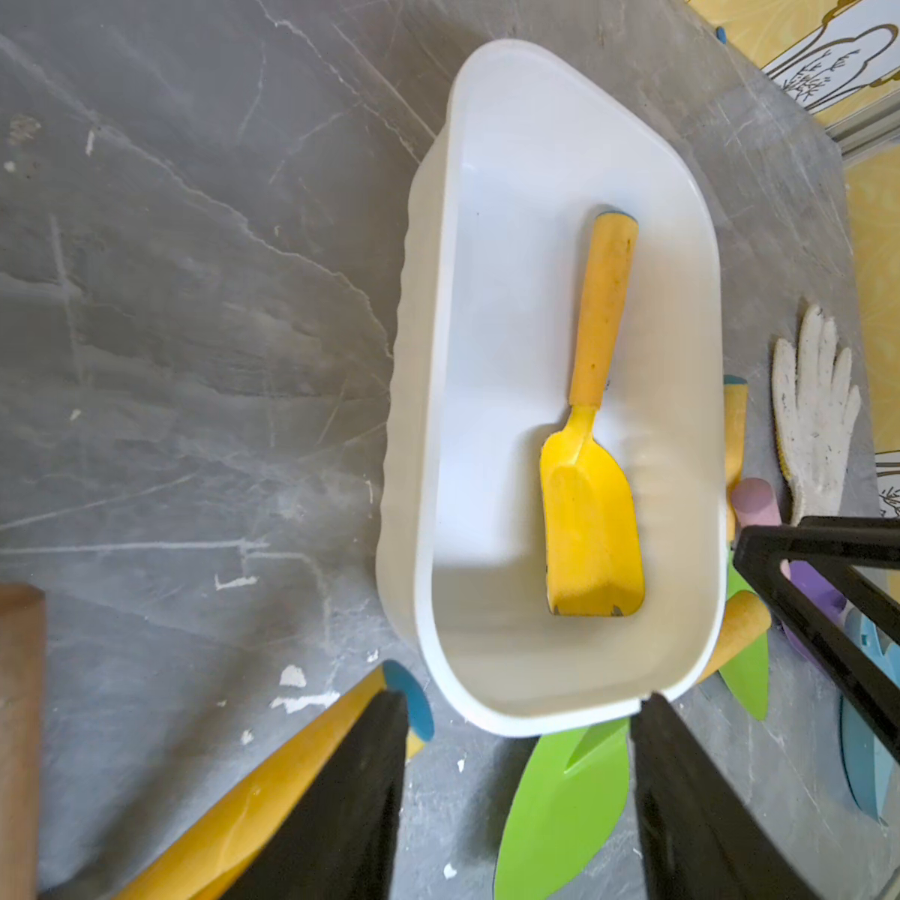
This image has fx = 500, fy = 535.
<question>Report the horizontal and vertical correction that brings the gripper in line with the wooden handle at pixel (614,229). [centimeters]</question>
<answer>5.8 centimeters to the right, then 5.9 centimeters up</answer>
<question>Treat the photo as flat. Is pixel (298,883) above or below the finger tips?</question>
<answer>below</answer>
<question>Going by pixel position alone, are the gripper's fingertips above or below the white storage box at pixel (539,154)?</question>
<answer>below</answer>
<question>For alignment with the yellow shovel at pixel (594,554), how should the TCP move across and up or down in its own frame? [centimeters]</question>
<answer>4.3 centimeters to the right, then 7.4 centimeters down</answer>
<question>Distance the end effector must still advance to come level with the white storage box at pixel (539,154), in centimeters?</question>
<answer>22.0 centimeters</answer>
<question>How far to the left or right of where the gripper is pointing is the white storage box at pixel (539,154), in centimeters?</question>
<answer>1.6 centimeters to the right</answer>
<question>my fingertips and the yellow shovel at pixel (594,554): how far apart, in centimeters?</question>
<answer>16.1 centimeters</answer>
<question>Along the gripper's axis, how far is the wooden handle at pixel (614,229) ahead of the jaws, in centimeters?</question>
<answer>22.8 centimeters</answer>
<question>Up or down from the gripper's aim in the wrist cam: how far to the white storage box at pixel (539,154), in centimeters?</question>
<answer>9.2 centimeters up</answer>
